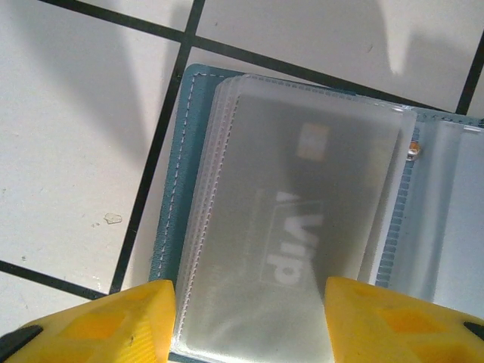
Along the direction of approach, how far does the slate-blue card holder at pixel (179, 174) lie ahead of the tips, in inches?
1 in.
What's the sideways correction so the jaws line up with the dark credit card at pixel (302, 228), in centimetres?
Right by 2 cm.
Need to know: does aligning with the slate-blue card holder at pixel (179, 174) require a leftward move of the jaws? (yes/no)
Yes.
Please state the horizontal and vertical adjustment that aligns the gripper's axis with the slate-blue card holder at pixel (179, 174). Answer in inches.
Left by 1 in and up by 1 in.
